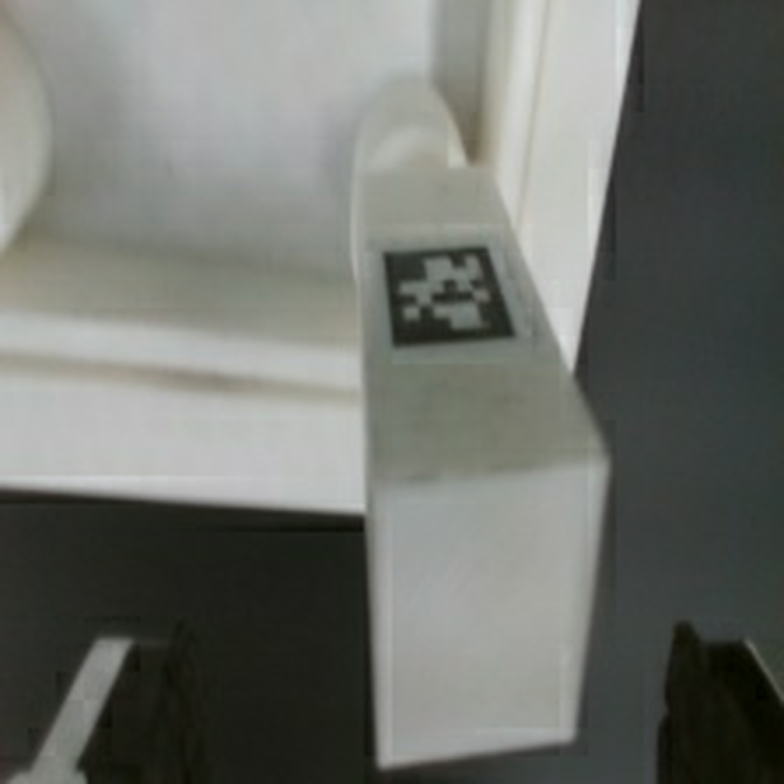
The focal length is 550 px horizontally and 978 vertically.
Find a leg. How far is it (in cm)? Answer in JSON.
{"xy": [477, 456], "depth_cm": 6.8}
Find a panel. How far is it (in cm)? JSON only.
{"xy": [176, 316], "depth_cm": 14.8}
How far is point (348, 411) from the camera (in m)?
0.153
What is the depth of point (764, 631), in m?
0.231
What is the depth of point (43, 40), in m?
0.145
